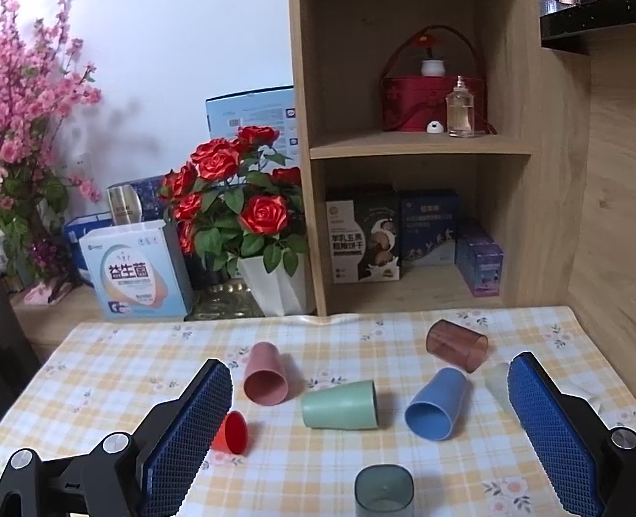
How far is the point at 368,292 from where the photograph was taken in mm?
920

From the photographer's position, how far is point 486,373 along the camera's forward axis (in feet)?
1.901

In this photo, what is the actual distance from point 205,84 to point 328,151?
545mm

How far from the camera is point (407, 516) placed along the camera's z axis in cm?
31.6

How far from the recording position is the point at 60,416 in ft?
1.829

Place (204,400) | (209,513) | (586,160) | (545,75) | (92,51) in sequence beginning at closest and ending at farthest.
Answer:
(204,400) < (209,513) < (545,75) < (586,160) < (92,51)

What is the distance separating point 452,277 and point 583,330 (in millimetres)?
380

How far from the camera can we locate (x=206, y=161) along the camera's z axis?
61.5 centimetres

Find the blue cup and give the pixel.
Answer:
(436, 404)

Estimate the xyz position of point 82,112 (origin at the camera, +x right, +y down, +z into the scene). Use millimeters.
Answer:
(-783, -468, 996)

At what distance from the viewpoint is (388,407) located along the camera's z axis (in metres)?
0.545

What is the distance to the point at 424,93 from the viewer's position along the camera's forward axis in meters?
0.752

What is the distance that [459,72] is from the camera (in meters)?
0.819

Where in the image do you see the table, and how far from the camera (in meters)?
[551, 351], 0.592 meters

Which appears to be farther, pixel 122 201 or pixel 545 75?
pixel 122 201

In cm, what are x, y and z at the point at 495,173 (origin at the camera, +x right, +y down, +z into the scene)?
(40.8, -20.2, 79.8)

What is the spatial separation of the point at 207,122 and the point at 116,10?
510 mm

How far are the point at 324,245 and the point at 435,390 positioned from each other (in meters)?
0.427

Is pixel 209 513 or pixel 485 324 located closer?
pixel 209 513

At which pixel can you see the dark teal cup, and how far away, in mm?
(383, 512), 305 mm
